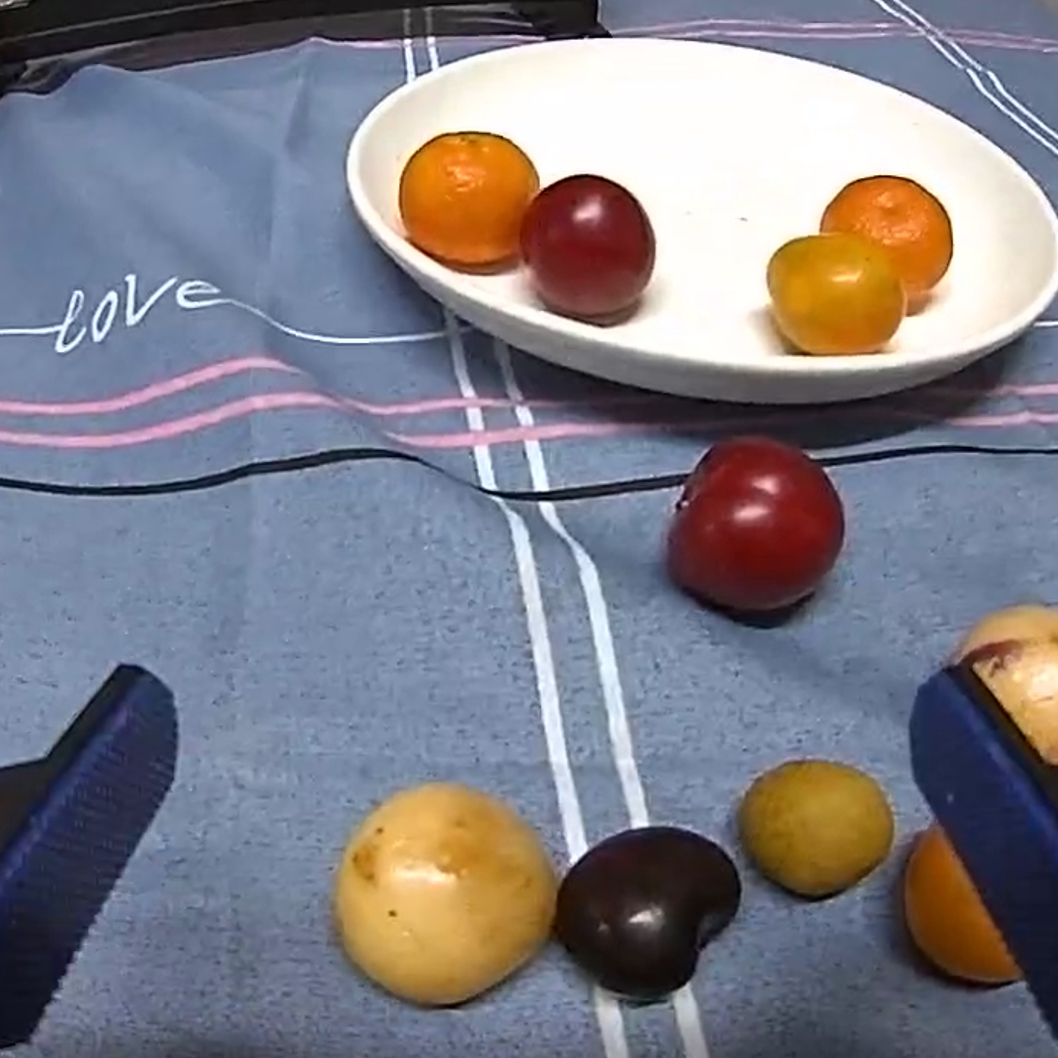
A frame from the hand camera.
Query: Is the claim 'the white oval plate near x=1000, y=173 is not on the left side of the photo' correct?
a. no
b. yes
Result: b
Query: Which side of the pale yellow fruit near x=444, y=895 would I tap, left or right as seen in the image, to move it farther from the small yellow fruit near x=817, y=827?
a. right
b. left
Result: a
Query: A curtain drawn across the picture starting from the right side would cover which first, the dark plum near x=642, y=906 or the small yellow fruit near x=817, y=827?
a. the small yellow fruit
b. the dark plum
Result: a
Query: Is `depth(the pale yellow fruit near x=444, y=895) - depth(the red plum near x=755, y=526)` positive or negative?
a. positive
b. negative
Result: b
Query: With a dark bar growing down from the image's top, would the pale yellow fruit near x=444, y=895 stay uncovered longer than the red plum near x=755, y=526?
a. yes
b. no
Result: a
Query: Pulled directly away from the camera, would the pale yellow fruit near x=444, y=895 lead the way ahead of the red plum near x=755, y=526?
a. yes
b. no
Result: b
